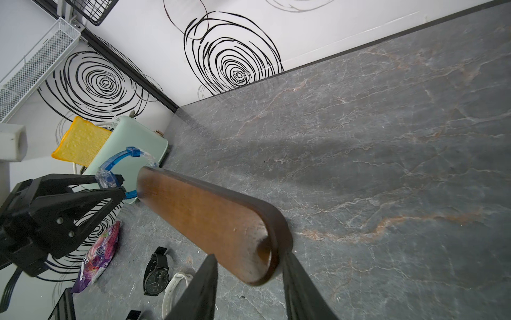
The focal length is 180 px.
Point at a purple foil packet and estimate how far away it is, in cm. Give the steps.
Position in the image: (96, 255)
Endpoints: (88, 251), (107, 265)
Size in pixels = sqrt((107 - 88)**2 + (265 - 251)**2) = 24 px
Actual size ~ 6.9 cm
Distance = focal length * actual size / size in pixels = 180 * 6.9 / 24 = 51.8 cm
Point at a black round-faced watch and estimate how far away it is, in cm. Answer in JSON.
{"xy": [157, 272], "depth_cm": 33.5}
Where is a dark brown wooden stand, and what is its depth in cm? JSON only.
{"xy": [210, 219], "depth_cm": 13.2}
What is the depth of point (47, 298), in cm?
57.1
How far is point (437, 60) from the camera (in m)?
0.240
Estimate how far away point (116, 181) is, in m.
0.242
